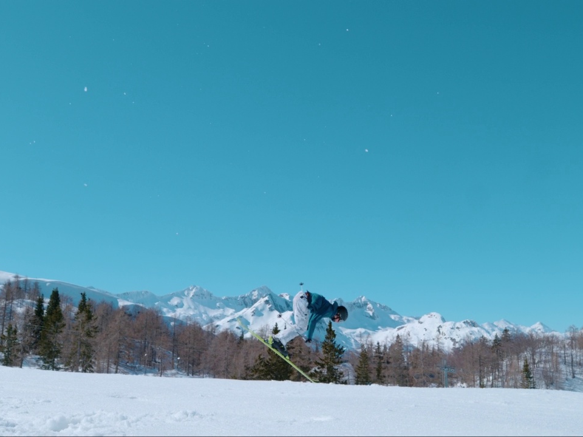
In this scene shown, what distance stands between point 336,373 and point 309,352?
3.75 m

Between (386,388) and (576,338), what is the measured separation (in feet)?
273

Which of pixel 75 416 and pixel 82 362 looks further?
pixel 82 362

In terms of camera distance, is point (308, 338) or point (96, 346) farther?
point (96, 346)

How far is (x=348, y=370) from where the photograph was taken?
47.6 meters

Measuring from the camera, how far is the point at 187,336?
231 feet

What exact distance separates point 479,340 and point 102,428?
81.8 meters

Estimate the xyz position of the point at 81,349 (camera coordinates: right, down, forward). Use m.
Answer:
(-17.61, 11.05, 39.11)

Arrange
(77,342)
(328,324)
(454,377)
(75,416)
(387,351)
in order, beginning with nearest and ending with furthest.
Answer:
(75,416) → (328,324) → (77,342) → (387,351) → (454,377)

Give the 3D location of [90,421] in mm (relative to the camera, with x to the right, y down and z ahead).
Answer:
(-2108, 2141, 4906)

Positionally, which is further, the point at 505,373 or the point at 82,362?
the point at 505,373

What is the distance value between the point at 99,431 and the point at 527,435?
3.87 m

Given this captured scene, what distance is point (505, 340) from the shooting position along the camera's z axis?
7067cm

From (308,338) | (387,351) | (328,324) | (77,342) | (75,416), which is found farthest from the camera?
(387,351)

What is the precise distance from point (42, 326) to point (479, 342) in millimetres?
61282

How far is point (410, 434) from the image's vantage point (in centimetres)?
400

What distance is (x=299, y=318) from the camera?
11.0 meters

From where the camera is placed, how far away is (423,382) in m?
50.8

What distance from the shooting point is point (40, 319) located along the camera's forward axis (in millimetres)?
44507

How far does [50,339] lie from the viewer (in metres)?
39.2

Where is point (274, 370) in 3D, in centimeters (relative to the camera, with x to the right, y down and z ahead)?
(-127, 1174, 3573)

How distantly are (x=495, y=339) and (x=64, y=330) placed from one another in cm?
5888

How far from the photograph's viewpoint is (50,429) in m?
4.63
